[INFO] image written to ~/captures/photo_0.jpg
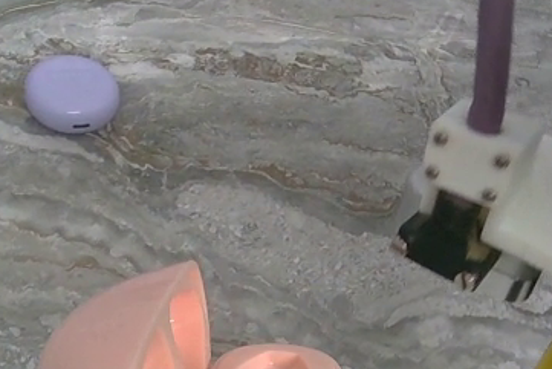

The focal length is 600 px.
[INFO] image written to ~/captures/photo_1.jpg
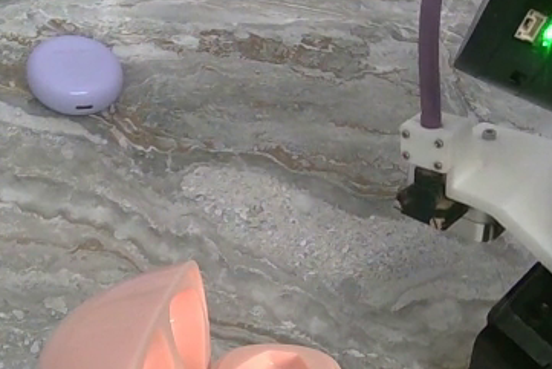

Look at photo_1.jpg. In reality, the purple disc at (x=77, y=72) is 2 inches wide.
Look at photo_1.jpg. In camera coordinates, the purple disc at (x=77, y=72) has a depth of 12 inches.
